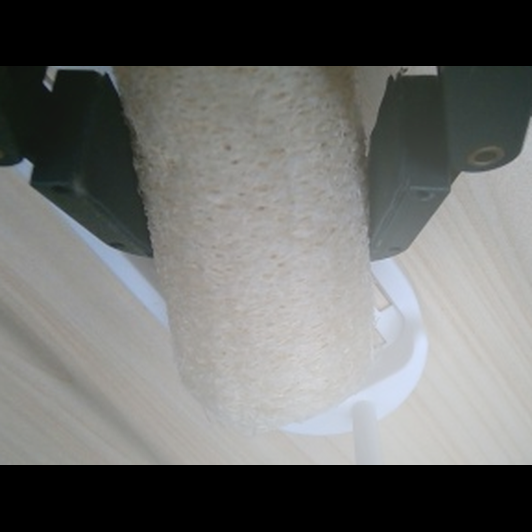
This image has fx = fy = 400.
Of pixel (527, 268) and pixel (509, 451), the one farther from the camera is pixel (509, 451).
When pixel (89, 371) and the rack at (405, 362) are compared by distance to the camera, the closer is the rack at (405, 362).
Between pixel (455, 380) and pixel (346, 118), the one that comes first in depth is pixel (346, 118).
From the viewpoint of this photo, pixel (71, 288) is 144 millimetres away.
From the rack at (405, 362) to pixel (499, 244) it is 46 millimetres.
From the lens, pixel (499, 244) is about 115 millimetres away.
